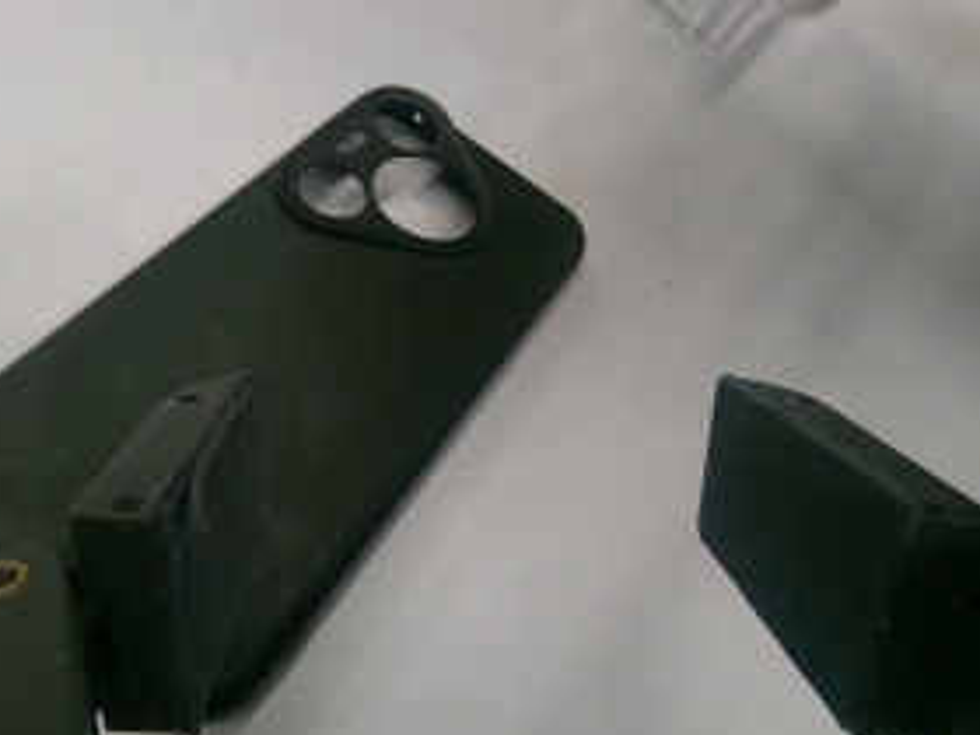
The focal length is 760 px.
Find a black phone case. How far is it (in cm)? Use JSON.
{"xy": [372, 320], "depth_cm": 17.7}
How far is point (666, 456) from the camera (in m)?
0.198
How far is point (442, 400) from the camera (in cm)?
17.3
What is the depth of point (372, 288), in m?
0.181
